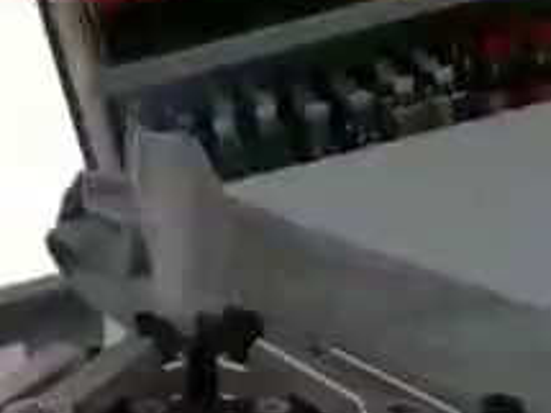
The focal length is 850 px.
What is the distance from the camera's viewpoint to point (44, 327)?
2.030 m

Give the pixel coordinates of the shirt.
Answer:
(155, 211)

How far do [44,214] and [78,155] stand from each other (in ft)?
0.580

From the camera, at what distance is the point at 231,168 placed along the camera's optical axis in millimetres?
1390

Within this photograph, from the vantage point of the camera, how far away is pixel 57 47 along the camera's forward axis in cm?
118.6

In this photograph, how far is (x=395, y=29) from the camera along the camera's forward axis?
61.24 inches

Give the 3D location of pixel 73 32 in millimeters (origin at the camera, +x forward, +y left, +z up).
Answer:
(1293, 321, 275)

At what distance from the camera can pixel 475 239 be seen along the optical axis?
482 mm

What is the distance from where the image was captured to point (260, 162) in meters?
1.409

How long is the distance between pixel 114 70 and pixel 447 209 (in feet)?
2.887

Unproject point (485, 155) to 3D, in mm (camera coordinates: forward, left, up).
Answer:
(571, -132, 35)

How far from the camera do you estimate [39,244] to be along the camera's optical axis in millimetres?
2088

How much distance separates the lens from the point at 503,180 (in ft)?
1.763

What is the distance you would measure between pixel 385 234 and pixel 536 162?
4.54 inches
